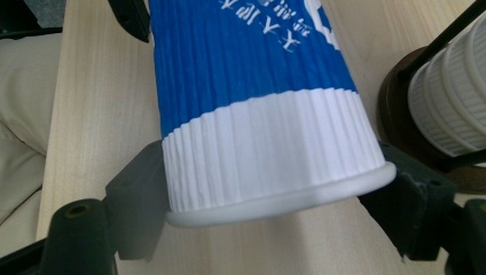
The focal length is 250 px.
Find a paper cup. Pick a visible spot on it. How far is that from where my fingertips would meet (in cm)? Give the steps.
Where the fingertips would meet: at (262, 151), depth ≈ 11.2 cm
Paper cup: at (272, 151), depth ≈ 5.3 cm
Forward = object depth − fingertip depth = 5.3 − 11.2 = -5.9 cm
Right of the fingertips ≈ -0.2 cm
Down from the fingertips ≈ -0.3 cm
Straight-line distance = √(forward² + right² + down²) = √((-5.9)² + (-0.2)² + (-0.3)²) = 5.9 cm
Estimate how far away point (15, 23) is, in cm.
39.0
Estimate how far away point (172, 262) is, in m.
0.149
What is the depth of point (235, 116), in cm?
5.5
